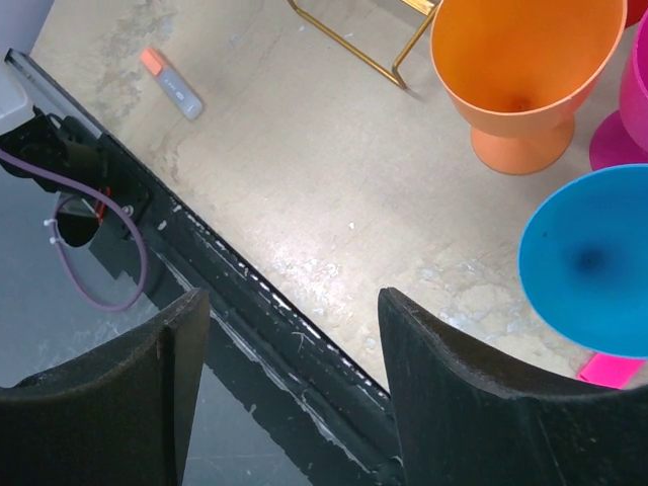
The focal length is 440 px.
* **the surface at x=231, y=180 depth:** 47.2 cm.
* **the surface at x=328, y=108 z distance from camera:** 43.1 cm.
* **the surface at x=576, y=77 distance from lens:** 26.4 cm.
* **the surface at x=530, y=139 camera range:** 35.5 cm.
